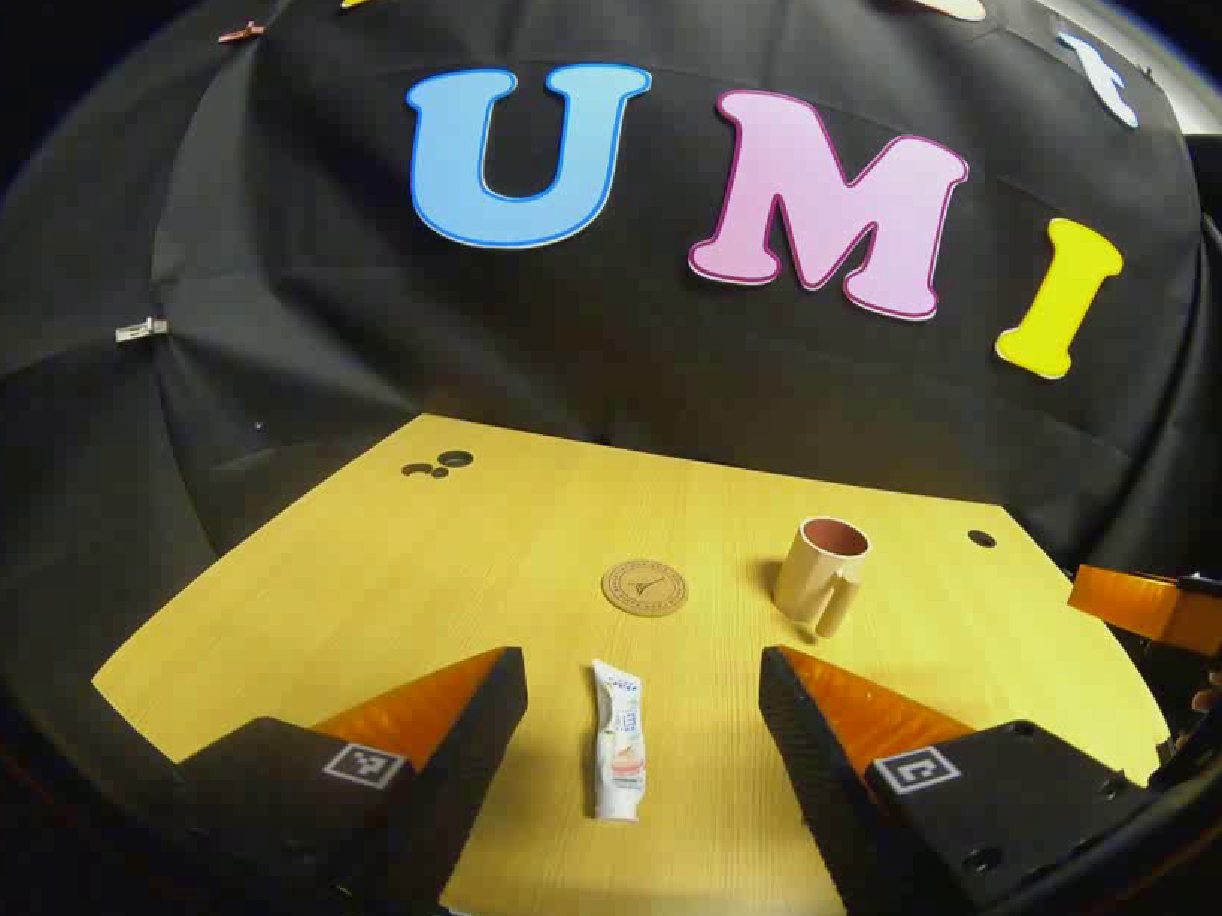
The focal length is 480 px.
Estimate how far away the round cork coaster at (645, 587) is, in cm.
51.4
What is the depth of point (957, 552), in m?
0.587
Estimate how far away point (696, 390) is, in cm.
71.1
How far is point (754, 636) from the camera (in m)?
0.438
